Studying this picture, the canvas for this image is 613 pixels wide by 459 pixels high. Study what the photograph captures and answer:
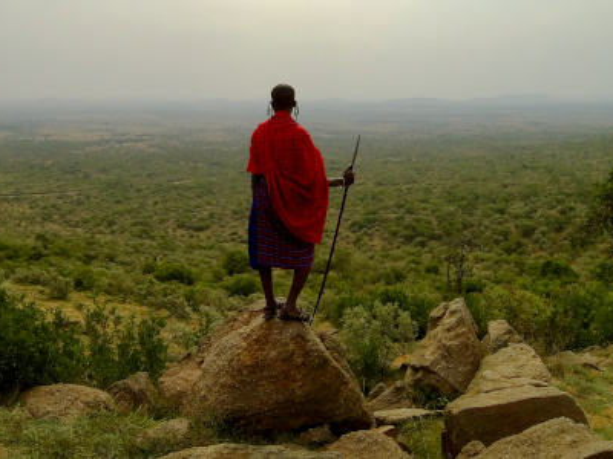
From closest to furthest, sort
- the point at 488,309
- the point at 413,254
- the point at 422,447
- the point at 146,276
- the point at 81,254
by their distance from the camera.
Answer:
the point at 422,447 → the point at 488,309 → the point at 146,276 → the point at 81,254 → the point at 413,254

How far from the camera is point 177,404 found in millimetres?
5939

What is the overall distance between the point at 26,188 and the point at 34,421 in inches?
2323

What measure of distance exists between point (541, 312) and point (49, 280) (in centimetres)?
1324

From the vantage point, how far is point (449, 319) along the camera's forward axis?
8222 millimetres

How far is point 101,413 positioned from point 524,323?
29.2ft

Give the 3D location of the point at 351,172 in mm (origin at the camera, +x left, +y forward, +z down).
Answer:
(-459, 5434, -597)

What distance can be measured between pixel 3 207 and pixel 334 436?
48.7 metres

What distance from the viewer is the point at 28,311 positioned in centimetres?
661

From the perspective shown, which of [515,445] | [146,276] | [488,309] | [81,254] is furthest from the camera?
[81,254]

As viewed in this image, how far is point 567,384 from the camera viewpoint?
24.3ft

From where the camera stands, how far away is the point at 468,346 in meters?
7.65

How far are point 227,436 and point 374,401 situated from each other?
2.90 metres

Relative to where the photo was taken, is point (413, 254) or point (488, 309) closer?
point (488, 309)

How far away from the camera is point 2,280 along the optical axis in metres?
13.1

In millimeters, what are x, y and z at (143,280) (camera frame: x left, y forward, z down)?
(5830, 18038, 1830)

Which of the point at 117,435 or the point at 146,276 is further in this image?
the point at 146,276

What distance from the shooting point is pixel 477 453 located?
4949 mm

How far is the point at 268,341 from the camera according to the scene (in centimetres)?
554

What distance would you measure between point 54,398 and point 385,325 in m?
7.25

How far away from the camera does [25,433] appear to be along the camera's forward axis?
4.45 metres

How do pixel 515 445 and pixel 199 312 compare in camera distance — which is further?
pixel 199 312

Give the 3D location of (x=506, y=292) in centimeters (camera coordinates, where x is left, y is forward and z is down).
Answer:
(-450, 1215, 144)
